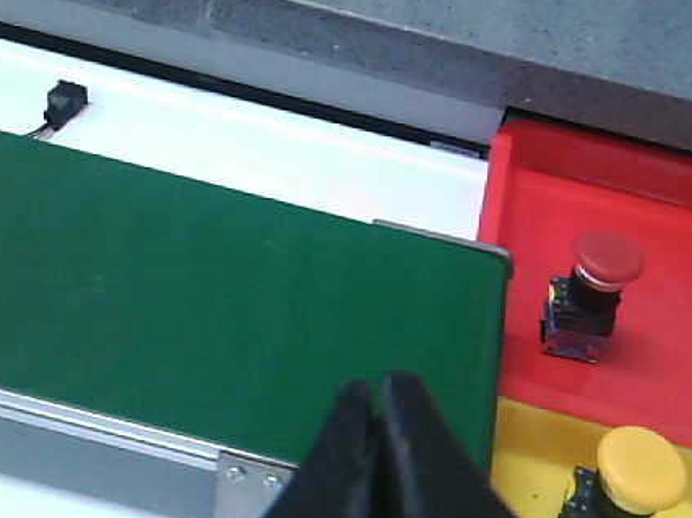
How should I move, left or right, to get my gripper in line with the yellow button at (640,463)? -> right
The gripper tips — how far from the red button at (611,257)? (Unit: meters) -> 0.340
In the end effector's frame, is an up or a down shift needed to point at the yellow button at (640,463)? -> down
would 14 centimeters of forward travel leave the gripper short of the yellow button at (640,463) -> Yes.
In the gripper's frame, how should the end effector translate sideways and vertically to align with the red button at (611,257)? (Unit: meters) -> right 0.123, down 0.099
